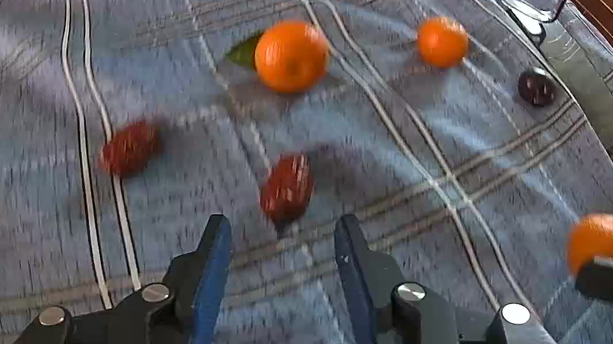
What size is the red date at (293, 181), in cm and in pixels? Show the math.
Physical size ≈ 3.1 cm
Edge pixels: (271, 221), (307, 157)
Apparent size = √((307 - 271)² + (221 - 157)²) = 73 px
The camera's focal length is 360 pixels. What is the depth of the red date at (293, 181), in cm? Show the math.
Distance = focal length × physical size / apparent size = 360 × 3.1 / 73 = 15.3 cm
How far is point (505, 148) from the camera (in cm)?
17.9
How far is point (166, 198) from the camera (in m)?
0.147
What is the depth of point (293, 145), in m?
0.166
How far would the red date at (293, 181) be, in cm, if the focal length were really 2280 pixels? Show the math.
Distance = focal length × physical size / apparent size = 2280 × 3.1 / 73 = 96.8 cm
